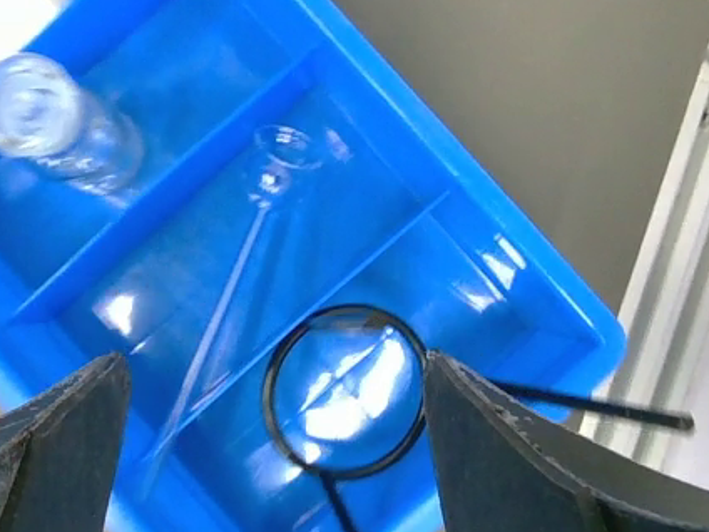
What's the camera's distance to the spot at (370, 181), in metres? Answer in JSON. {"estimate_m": 0.331}
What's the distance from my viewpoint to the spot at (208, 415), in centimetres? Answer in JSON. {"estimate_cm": 32.6}
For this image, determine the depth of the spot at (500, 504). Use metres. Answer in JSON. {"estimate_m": 0.099}
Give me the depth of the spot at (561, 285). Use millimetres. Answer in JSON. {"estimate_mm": 256}
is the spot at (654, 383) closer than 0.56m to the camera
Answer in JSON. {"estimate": true}
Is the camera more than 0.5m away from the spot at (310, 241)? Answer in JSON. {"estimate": false}
